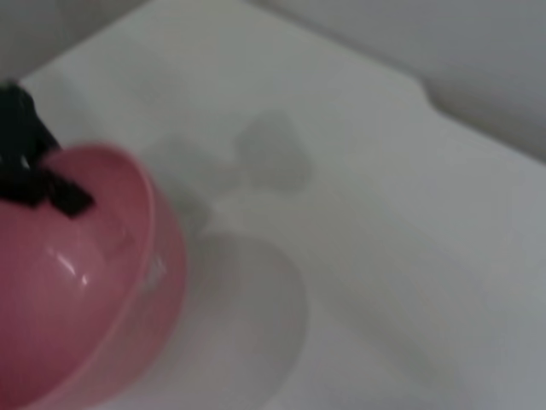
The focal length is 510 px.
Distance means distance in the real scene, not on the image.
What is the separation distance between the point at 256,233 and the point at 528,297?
0.202m

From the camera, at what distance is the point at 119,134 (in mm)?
548

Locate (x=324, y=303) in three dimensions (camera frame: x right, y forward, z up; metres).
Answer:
(0.033, 0.369, -0.069)

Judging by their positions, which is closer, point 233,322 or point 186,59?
point 233,322

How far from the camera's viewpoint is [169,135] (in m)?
0.529

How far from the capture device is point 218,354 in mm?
361

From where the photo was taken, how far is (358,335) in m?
0.348

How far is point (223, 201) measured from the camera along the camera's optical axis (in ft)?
1.489

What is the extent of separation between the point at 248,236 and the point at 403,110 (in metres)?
0.189

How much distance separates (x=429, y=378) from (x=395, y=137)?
218 mm

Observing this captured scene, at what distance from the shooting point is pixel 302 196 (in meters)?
0.437

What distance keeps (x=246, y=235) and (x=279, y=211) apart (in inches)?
1.37

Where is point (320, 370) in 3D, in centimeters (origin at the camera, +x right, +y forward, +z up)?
(2.7, 33.8, -10.7)

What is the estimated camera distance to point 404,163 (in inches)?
17.25

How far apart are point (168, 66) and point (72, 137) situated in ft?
0.458

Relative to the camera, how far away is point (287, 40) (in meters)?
0.593

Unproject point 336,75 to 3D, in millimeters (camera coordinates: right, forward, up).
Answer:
(59, 533, 134)

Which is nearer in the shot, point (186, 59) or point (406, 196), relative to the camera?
point (406, 196)

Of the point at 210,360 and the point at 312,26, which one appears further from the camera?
the point at 312,26

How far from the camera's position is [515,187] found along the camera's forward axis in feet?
1.311

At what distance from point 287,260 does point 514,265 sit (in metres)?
0.161
